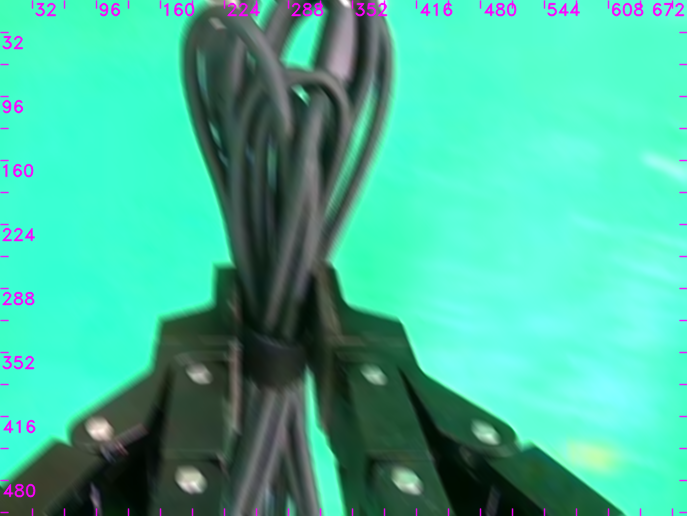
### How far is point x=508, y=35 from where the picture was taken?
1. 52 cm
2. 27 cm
2

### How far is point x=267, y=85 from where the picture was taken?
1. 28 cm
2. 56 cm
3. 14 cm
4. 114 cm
3

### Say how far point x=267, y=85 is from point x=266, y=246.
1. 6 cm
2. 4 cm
2

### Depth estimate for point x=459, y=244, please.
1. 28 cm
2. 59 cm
1

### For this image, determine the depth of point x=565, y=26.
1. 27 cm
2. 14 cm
1

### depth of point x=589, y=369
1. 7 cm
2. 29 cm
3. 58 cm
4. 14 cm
2

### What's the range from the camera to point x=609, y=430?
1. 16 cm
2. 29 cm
2

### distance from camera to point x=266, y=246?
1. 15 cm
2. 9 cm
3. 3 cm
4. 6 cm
1

